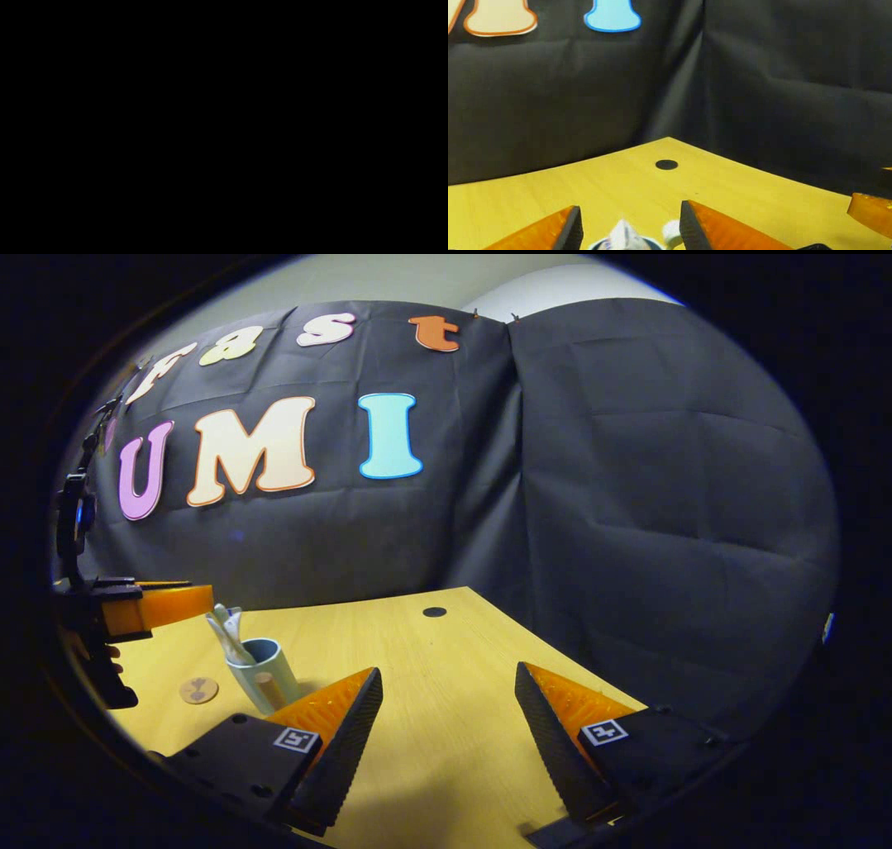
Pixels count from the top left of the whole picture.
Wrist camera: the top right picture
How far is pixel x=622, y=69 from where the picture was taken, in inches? 23.9 inches
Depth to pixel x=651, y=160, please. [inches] 23.8 inches
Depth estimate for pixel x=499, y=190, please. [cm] 40.1 centimetres
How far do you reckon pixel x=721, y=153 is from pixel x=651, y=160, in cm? 37.4 centimetres
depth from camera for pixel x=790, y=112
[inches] 27.9 inches
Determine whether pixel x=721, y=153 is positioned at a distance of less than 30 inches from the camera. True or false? False
